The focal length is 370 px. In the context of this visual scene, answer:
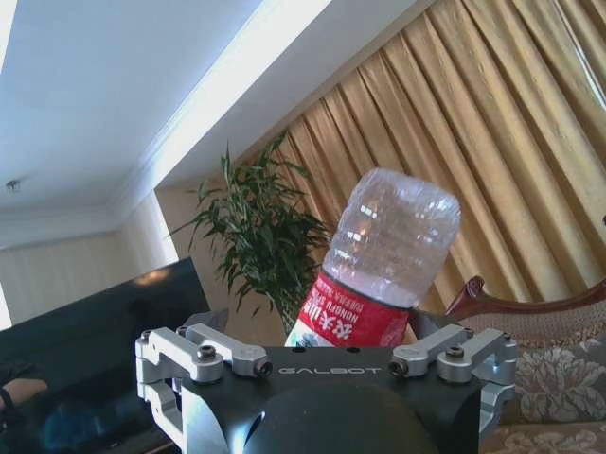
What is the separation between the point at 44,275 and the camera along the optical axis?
284.6 centimetres

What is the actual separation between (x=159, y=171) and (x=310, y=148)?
3.740ft

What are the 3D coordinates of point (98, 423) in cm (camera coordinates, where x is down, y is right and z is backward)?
(103.2, -106.4, -195.3)

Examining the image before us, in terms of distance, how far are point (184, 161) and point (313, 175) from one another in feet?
3.118

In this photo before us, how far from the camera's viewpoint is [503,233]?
2069mm

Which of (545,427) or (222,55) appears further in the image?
(222,55)

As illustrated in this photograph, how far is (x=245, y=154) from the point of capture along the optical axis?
9.985ft

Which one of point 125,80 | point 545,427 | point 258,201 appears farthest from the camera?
point 258,201

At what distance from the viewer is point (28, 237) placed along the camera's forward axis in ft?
9.498

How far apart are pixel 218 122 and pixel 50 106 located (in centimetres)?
87.7

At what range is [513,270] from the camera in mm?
2058

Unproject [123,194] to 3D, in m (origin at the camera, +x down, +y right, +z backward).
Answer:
(-0.302, -1.496, -3.147)

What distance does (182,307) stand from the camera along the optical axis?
244.8cm

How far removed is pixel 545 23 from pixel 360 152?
1.198 meters

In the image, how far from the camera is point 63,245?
3.047 meters

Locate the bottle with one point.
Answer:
(379, 260)

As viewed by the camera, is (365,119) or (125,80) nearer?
(125,80)

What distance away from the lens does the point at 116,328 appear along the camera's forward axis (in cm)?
221.9
